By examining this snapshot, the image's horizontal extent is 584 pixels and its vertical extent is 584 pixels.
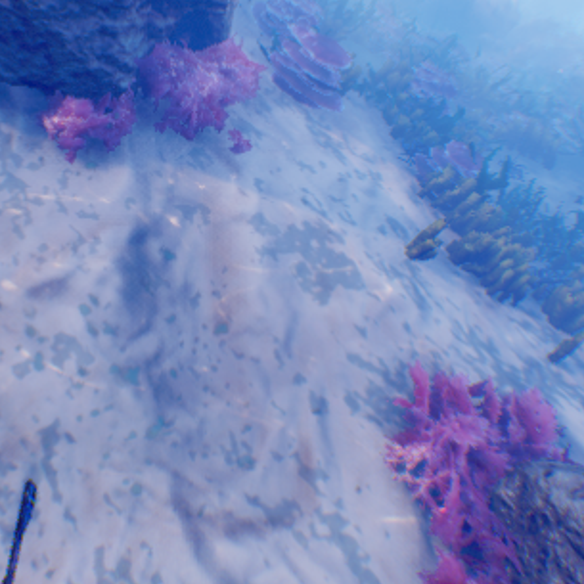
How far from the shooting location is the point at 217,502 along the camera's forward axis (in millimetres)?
5221

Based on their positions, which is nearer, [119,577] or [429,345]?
[119,577]

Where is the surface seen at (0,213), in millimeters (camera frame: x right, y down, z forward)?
(-2861, -757, 5579)

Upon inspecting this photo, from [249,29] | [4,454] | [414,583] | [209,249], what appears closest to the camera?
[4,454]

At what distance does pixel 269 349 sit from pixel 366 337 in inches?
49.8

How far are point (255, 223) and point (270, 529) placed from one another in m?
3.24

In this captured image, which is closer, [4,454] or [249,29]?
[4,454]

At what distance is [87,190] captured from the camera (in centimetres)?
622

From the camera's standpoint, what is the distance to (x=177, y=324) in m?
5.98

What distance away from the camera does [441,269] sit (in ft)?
30.0

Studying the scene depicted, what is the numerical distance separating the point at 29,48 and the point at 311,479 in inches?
193

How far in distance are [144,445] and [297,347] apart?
198cm

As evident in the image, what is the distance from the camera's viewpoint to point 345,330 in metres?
6.97

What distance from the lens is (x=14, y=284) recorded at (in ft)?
17.4

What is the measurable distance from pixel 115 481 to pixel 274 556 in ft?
4.46

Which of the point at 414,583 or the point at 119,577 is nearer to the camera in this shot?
the point at 119,577

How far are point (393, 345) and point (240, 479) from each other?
8.43 feet

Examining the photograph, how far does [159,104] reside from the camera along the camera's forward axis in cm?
743

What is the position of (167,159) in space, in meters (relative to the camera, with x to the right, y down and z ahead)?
(-1.49, -1.57, 6.97)

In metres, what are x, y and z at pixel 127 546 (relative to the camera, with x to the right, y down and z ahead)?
(-1.22, 1.78, 4.63)

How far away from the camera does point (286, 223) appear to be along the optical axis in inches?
295

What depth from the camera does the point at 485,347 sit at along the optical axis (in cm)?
836

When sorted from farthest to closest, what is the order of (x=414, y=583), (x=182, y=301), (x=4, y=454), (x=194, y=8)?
(x=194, y=8) > (x=182, y=301) > (x=414, y=583) > (x=4, y=454)
